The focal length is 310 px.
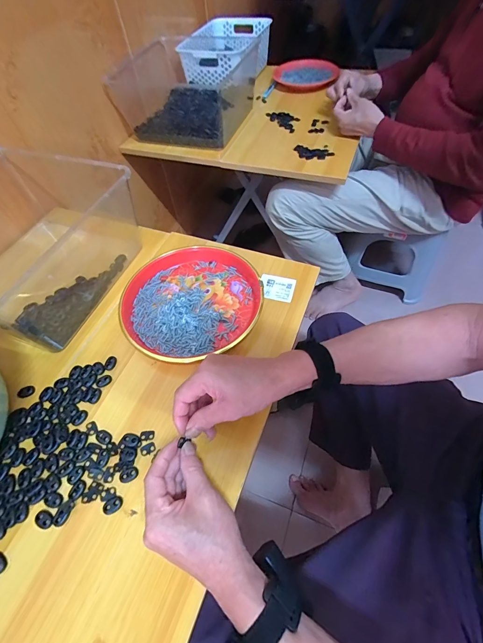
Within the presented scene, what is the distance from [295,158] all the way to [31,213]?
1.860 feet

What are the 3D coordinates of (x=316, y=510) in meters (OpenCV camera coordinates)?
(0.168, 0.421, 0.679)

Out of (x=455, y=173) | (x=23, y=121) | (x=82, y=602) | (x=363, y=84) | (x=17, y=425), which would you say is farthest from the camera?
(x=363, y=84)

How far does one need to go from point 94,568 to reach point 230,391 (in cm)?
23.2

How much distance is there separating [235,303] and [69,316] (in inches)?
9.73

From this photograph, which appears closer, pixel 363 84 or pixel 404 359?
pixel 404 359

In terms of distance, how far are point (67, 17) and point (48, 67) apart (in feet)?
0.286

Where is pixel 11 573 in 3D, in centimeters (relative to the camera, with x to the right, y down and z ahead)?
(-23.7, 26.0, 31.5)

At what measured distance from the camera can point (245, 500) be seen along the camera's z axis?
0.750 meters

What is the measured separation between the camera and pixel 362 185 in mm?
703

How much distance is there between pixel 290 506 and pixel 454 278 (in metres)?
0.986

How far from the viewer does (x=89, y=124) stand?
2.204 ft

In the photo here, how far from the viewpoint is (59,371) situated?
443 millimetres

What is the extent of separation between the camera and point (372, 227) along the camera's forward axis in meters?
0.772

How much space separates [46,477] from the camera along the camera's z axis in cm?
36.2

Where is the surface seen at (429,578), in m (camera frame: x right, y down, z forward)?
(0.211, 0.290, 0.344)

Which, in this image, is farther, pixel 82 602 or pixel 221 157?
pixel 221 157

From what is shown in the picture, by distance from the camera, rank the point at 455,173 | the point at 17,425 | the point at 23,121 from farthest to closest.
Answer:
the point at 455,173 > the point at 23,121 > the point at 17,425

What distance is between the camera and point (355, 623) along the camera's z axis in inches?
14.46

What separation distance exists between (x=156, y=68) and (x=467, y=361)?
35.68 inches

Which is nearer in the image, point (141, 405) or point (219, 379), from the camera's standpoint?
point (219, 379)

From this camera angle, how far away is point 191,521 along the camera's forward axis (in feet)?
0.913

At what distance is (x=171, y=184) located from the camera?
3.172ft
